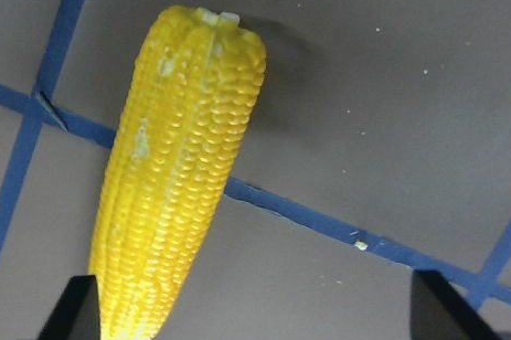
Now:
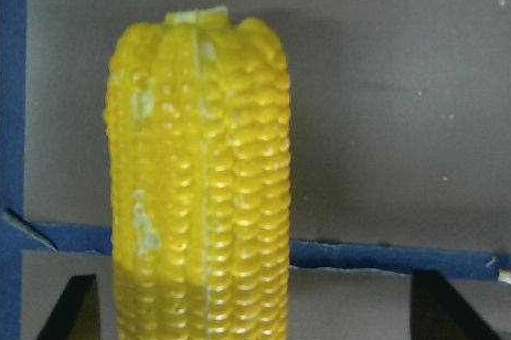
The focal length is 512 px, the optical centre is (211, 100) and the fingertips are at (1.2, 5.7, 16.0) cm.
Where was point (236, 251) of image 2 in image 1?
[193, 174]
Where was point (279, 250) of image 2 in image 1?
[219, 182]
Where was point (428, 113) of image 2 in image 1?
[349, 126]
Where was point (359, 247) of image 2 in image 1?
[271, 196]
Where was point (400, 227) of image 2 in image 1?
[302, 192]
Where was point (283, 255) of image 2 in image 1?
[220, 185]
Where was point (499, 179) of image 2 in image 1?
[379, 183]
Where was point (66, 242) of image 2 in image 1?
[76, 128]
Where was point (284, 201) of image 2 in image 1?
[233, 154]
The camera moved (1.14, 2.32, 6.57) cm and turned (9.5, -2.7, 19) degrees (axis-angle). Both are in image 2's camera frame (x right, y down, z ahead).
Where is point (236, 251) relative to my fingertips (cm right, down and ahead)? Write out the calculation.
Match in image 1: (193, 174)
Lens distortion: small, but the shift is too small to rely on once the turn is undone
Depth by eye ≈ 13.2 cm
Right of the camera = (x - centre x) × depth / focal length = (236 - 211) × 13.2 / 512 = 0.6 cm
Down from the camera = (y - centre y) × depth / focal length = (251 - 100) × 13.2 / 512 = 3.9 cm
From the fingertips = (right, down, depth) - fingertips = (0.6, 3.9, 13.2) - (1.2, 5.7, 16.0) = (-0.6, -1.8, -2.8) cm
Between the fingers? no
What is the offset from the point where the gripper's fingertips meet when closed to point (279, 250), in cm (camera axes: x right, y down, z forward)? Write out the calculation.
Match in image 1: (219, 182)
Lens distortion: small
Corrected for the turn = (219, 182) rotated by (-9.5, 2.7, -19) degrees = (285, 260)
Parallax in y = 260 - 250 = 10 px
Pixels from centre = 260 - 100 = 160 px
Depth = (focal length × move down - pixels from centre × move ahead) / parallax = (512 × 2.32 - 160 × 6.57) / 10 = (1187.84 - 1051.2) / 10 = 136.64 / 10 = 13.7 cm
Right of the camera = (x - centre x) × depth / focal length = (279 - 211) × 13.7 / 512 = 1.8 cm
Down from the camera = (y - centre y) × depth / focal length = (250 - 100) × 13.7 / 512 = 4.0 cm
From the fingertips = (right, down, depth) - fingertips = (1.8, 4.0, 13.7) - (1.2, 5.7, 16.0) = (0.6, -1.7, -2.3) cm
Between the fingers? no
